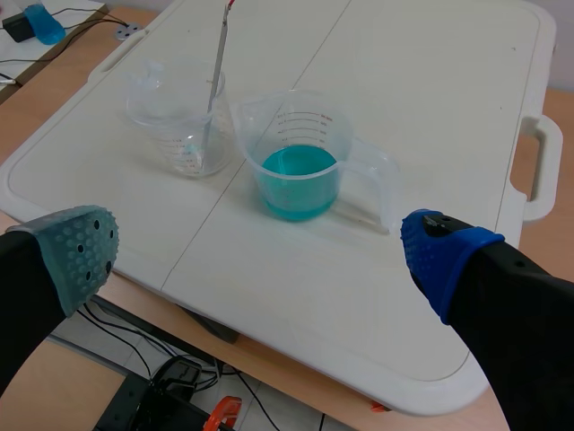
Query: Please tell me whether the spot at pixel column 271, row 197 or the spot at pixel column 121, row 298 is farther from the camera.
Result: spot at pixel column 121, row 298
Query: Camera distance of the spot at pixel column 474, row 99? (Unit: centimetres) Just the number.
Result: 40.8
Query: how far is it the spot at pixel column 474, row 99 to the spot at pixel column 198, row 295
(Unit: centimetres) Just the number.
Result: 37.6
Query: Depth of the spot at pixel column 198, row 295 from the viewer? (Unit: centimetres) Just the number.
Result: 31.2
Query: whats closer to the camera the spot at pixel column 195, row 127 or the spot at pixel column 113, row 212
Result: spot at pixel column 195, row 127
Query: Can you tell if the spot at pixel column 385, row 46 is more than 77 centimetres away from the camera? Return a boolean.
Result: False
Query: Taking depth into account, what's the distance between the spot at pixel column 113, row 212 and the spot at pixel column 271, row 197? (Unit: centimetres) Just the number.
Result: 17.8
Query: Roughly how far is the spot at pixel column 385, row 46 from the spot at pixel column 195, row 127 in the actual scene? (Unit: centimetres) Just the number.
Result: 30.1
